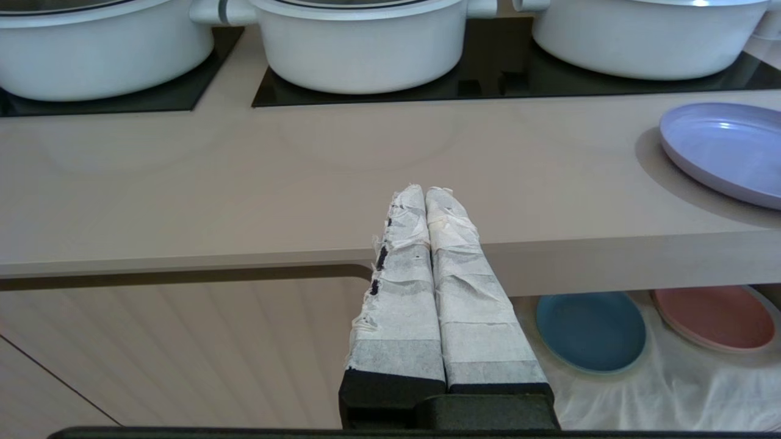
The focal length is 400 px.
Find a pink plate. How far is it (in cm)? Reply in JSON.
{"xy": [714, 314], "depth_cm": 76.1}
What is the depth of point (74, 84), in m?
0.540
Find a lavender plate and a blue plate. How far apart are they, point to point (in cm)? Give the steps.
Lavender plate: at (720, 136), depth ≈ 47.9 cm
Blue plate: at (589, 324), depth ≈ 76.0 cm
Difference in the image plane ≈ 30.0 cm
Depth difference = 76.0 - 47.9 = 28.1 cm
Straight-line distance = √(difference in the image plane² + depth difference²) = √(30.0² + 28.1²) = 41.1 cm
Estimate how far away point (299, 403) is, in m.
0.570
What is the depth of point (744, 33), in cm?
55.4
